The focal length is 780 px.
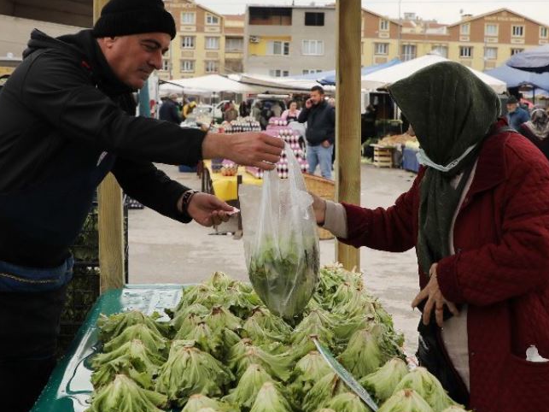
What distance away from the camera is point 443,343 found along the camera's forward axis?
2.68 metres

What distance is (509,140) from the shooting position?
2541 mm

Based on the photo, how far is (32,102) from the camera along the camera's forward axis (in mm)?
2681

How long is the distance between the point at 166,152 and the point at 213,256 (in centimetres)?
804

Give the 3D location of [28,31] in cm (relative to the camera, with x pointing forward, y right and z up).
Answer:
(973, -304, 216)

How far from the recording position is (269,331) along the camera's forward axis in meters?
2.92

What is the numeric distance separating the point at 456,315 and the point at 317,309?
0.60 m

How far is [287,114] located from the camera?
20.3 metres

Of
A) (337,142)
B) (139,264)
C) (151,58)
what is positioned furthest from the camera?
(139,264)

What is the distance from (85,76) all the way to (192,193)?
87 cm

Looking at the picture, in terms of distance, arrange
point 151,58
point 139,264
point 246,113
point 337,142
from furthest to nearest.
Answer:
point 246,113 > point 139,264 > point 337,142 > point 151,58

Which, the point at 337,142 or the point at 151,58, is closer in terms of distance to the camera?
the point at 151,58

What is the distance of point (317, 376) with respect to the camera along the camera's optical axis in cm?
239

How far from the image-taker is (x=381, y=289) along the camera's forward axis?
8.76m

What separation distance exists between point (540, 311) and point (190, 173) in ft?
63.0

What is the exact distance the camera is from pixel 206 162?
1451 cm

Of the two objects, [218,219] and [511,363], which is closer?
[511,363]

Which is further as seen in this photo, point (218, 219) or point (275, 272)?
point (218, 219)

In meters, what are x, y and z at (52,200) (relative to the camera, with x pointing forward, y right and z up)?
(2.83, -0.79, 0.02)

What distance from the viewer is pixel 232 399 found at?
2361mm

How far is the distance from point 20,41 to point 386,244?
7.49 m

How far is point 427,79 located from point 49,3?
9.55 meters

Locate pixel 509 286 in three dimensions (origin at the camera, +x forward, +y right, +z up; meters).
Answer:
(2.40, 0.72, -0.25)
